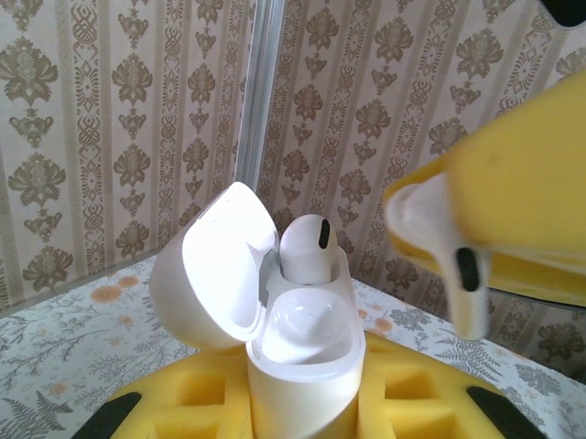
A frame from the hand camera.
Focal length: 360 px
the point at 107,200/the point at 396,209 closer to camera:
the point at 396,209
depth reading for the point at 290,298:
9 cm
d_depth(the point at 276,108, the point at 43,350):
34 cm
